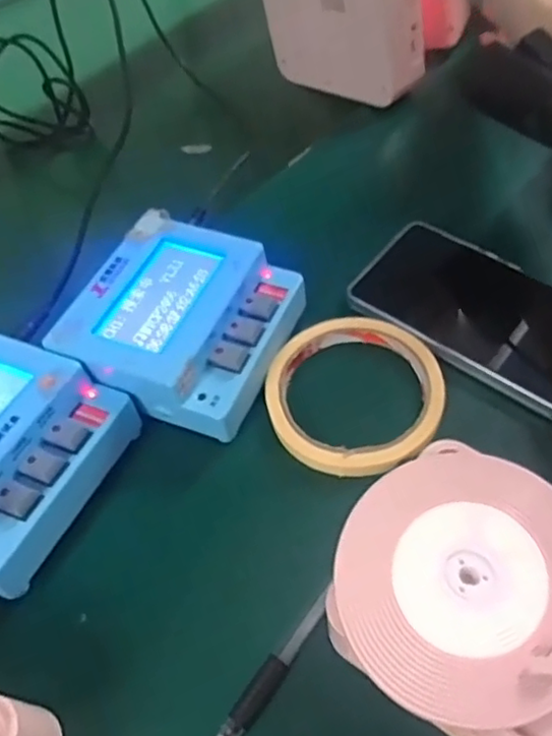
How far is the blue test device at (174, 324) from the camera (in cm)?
34.9
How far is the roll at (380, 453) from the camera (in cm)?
34.4
